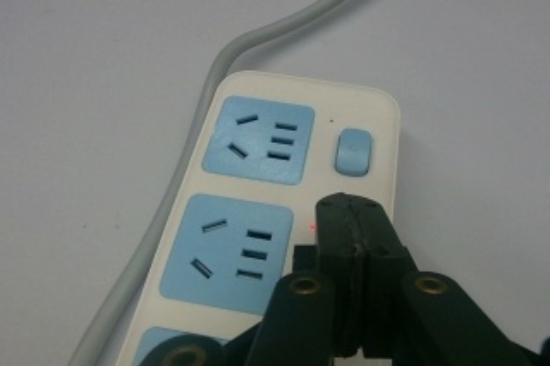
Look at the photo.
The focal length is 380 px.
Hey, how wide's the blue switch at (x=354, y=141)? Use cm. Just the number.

1.1

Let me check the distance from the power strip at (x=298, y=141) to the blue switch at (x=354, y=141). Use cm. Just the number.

1.9

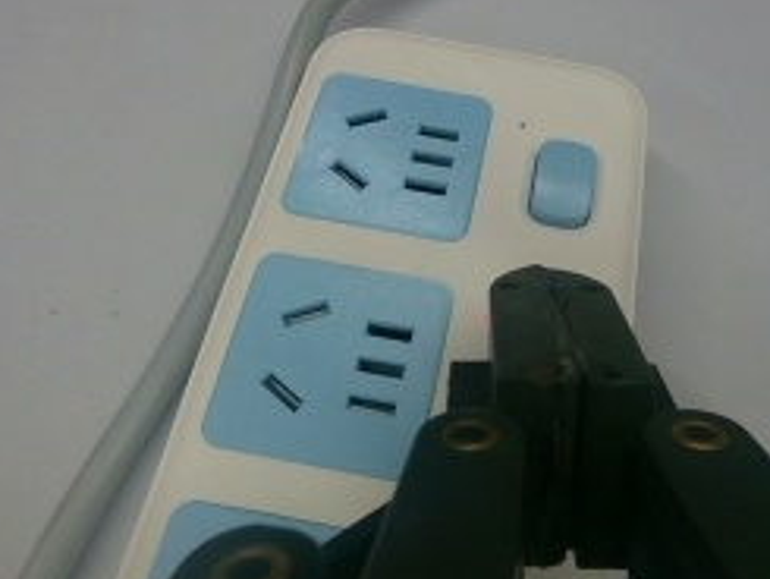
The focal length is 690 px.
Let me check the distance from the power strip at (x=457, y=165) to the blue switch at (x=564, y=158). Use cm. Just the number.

2.0

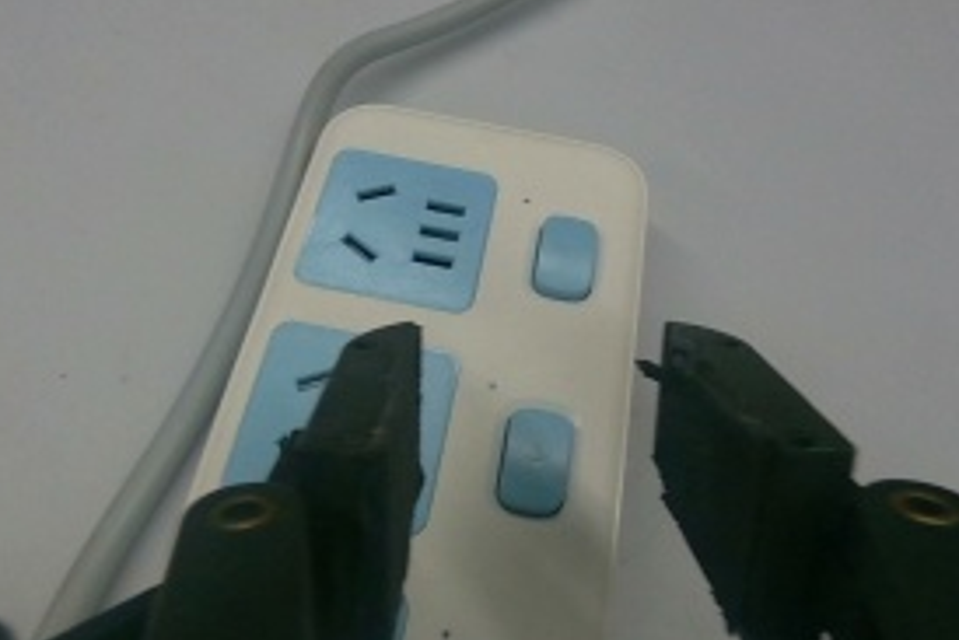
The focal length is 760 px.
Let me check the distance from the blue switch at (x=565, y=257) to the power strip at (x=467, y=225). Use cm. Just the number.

2.0

